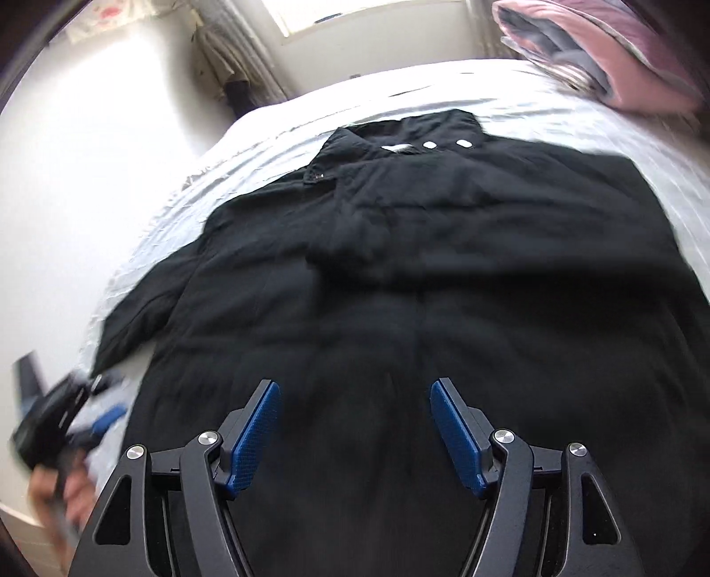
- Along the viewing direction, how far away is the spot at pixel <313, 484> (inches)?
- 5.8 in.
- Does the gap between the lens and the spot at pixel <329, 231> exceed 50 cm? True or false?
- False.
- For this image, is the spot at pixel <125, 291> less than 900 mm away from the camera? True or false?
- True.
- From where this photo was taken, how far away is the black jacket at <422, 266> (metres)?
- 0.209 m.
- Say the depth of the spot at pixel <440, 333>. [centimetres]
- 17.6 cm.
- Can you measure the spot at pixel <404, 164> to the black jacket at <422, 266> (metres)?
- 0.153 m.
